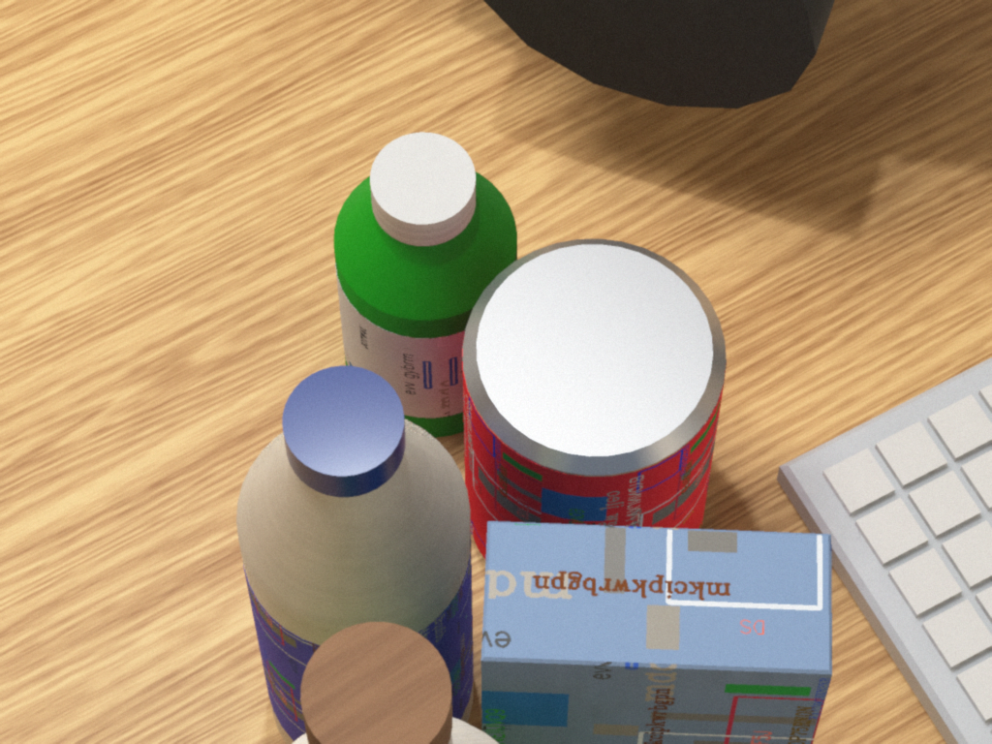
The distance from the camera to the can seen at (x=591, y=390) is 0.845 m.
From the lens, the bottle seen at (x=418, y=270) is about 0.877 m away.
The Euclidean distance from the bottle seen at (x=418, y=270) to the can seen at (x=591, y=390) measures 0.068 m.
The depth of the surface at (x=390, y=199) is 0.863 m.
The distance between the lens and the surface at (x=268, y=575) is 0.790 m.
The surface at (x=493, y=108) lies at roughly 1.012 m from the camera.
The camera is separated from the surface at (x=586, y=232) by 0.992 m.
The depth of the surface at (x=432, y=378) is 0.921 m.
